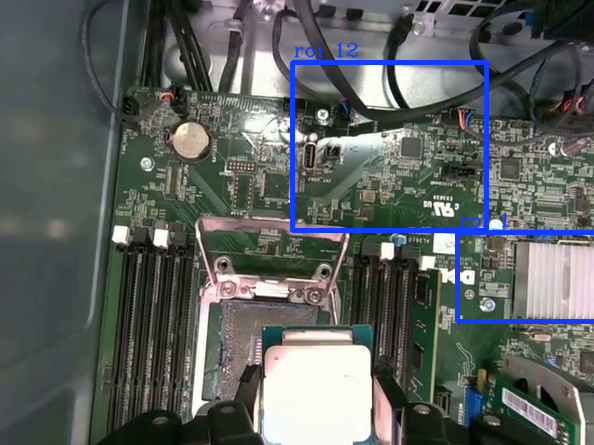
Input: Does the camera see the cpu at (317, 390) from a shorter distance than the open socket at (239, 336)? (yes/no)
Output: yes
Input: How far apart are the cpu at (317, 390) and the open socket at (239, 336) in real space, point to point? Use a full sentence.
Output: The straight-line distance between the cpu at (317, 390) and the open socket at (239, 336) is 2.6 in.
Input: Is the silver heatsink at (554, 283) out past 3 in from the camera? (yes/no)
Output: yes
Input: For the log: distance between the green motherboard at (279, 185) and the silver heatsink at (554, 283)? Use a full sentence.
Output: The 3D distance between the green motherboard at (279, 185) and the silver heatsink at (554, 283) comes to 6.3 in.
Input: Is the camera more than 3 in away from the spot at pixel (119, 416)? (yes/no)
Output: yes
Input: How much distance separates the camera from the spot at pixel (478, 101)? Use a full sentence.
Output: The range from the camera to the spot at pixel (478, 101) is 8.8 in.
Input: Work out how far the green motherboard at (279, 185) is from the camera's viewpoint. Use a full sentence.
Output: The green motherboard at (279, 185) has a depth from the camera of 8.1 in.
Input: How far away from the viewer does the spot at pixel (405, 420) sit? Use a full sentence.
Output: In this image, the depth of the spot at pixel (405, 420) is roughly 4.0 in.
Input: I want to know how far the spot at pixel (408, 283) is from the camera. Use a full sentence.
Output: The spot at pixel (408, 283) lies at roughly 7.9 in from the camera.
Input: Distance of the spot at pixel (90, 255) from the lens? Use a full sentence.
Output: From where the picture was taken, the spot at pixel (90, 255) is about 7.4 in away.
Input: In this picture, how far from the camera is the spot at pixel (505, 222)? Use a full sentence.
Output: Measured from the camera, the spot at pixel (505, 222) is 8.2 in away.
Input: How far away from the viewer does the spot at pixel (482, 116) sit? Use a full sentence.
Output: The spot at pixel (482, 116) is at a depth of 8.3 in.
